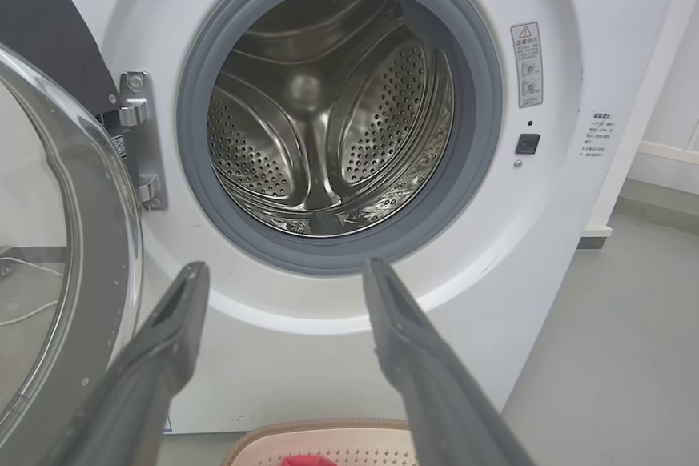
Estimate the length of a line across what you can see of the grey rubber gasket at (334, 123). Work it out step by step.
True span ~ 33.8 cm
Edge pixels: (177, 123), (500, 123)
Span in the image = 500 - 177 = 323 px
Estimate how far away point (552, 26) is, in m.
0.367
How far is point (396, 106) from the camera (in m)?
0.752
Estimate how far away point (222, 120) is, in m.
0.750
